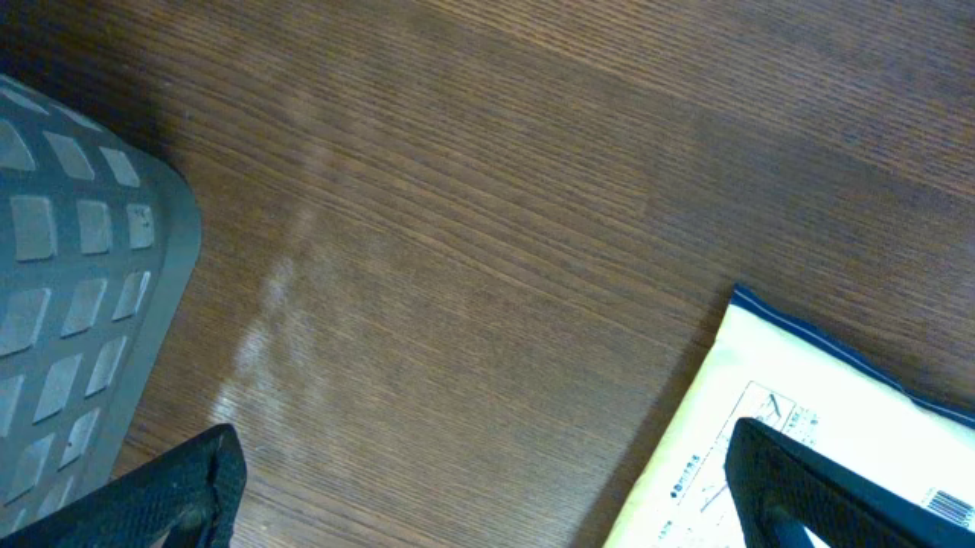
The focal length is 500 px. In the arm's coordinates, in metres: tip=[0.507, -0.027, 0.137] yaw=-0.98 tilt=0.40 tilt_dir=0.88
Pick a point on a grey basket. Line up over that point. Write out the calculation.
Grey basket: at (99, 213)
Spot straight below the gripper: (521, 323)
Offset right in the image ~ -0.149 m
Offset up in the image ~ 0.048 m
Image right, in the arm's axes = (cos(yaw), sin(yaw)) = (cos(-0.98), sin(-0.98)) = (0.557, -0.830)
Image up, in the arm's axes = (-sin(yaw), cos(yaw)) = (0.830, 0.557)
Move = offset right * image right + offset up * image up = -0.149 * (0.557, -0.830) + 0.048 * (0.830, 0.557) = (-0.043, 0.150) m
New position = tip + move = (0.507, -0.027) + (-0.043, 0.150) = (0.464, 0.123) m
Distance to move = sqrt((-0.043)**2 + 0.150**2) = 0.156 m
Lined up before moving (within 0.02 m)? 0.156 >= 0.02, so no
